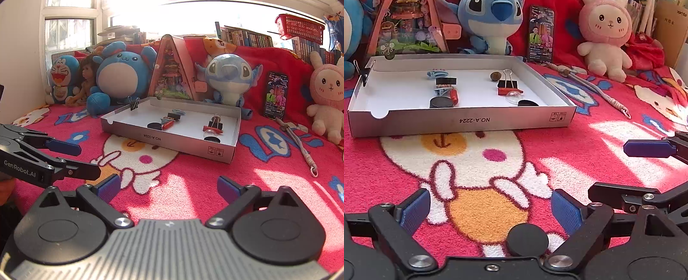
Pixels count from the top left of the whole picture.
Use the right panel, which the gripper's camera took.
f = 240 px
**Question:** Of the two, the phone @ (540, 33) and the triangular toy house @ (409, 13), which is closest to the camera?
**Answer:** The triangular toy house is nearer.

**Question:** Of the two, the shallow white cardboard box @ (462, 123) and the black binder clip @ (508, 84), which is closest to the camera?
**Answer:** The shallow white cardboard box is nearer.

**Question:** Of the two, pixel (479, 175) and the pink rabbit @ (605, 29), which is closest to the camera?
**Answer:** Pixel (479, 175) is nearer.

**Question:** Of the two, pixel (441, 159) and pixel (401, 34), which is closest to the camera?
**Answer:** Pixel (441, 159) is nearer.

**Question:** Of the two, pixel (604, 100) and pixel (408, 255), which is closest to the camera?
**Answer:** Pixel (408, 255) is nearer.

